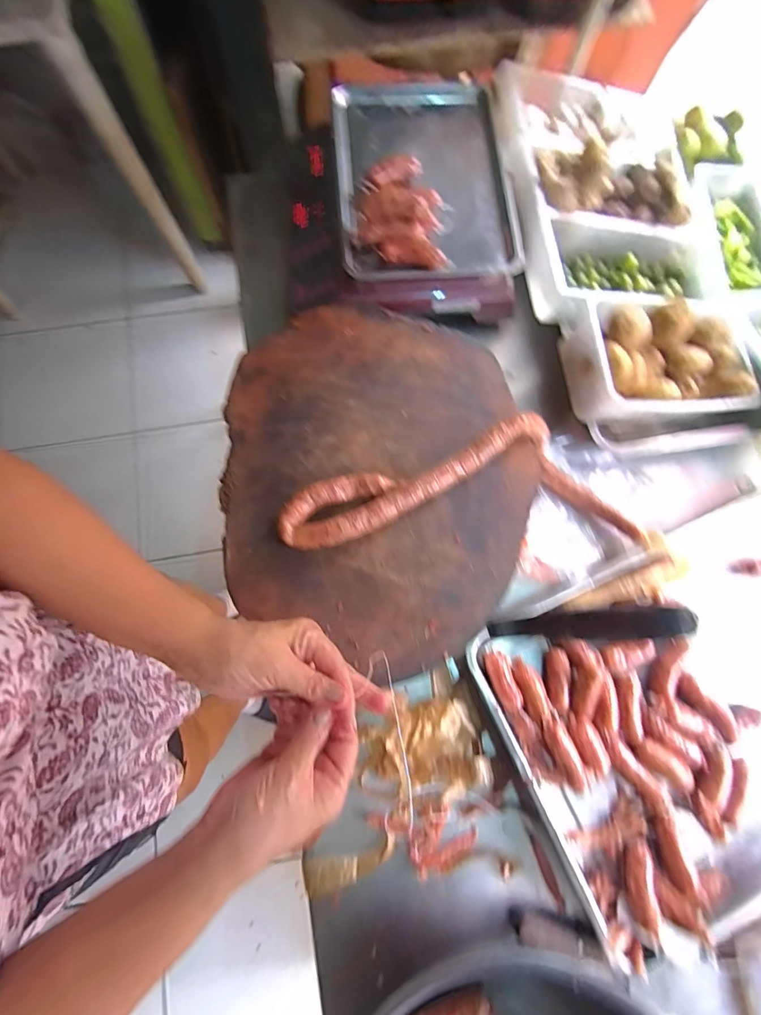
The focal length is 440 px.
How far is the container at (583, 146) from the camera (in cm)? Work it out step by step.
Opposite edges: (500, 67), (688, 223)
Physical size ≈ 36.0 cm
Size in pixels = √((688 - 500)² + (223 - 67)²) = 244 px
Distance from the camera = focal length × physical size / size in pixels = 440 × 36.0 / 244 = 64.9 cm
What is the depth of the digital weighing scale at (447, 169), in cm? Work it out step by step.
Opposite edges: (413, 81), (413, 314)
Physical size ≈ 33.8 cm
Size in pixels = 314 - 81 = 233 px
Distance from the camera = focal length × physical size / size in pixels = 440 × 33.8 / 233 = 63.8 cm
